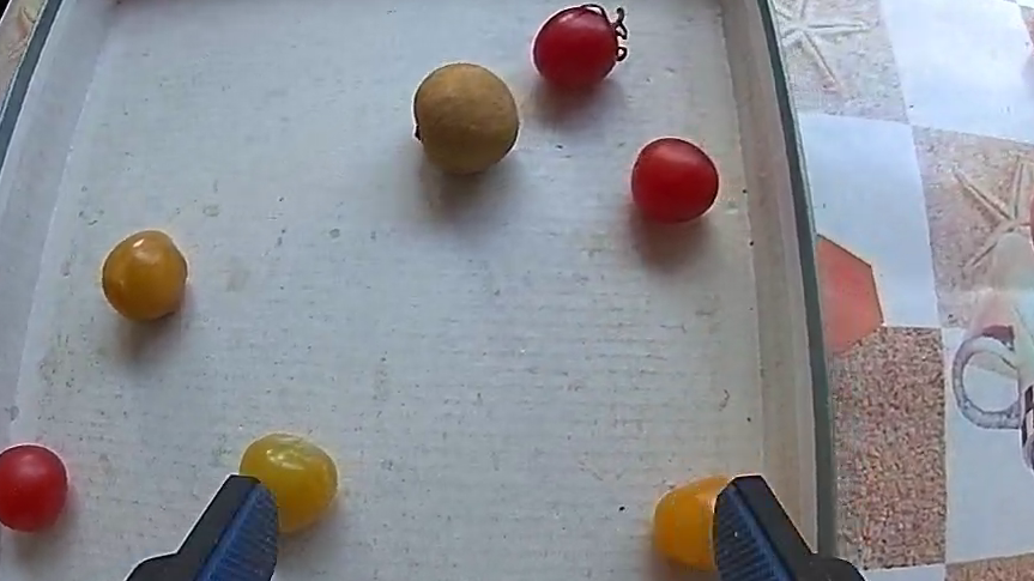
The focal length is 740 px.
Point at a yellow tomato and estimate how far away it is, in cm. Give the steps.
Location: (290, 480)
Edges: (266, 435), (322, 519)
Apparent span = sqrt((322 - 266)^2 + (519 - 435)^2) = 101 px
Real span: about 2.2 cm
Depth = focal length * real span / apparent span = 740 * 2.2 / 101 = 16.1 cm
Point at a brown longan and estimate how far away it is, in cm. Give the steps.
Location: (467, 116)
Edges: (466, 62), (466, 175)
Apparent span = 175 - 62 = 113 px
Real span: about 2.8 cm
Depth = focal length * real span / apparent span = 740 * 2.8 / 113 = 18.3 cm
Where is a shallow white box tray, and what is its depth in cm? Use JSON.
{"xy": [416, 359], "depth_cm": 17.8}
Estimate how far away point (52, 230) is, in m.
0.197
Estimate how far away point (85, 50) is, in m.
0.209
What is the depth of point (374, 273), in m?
0.185
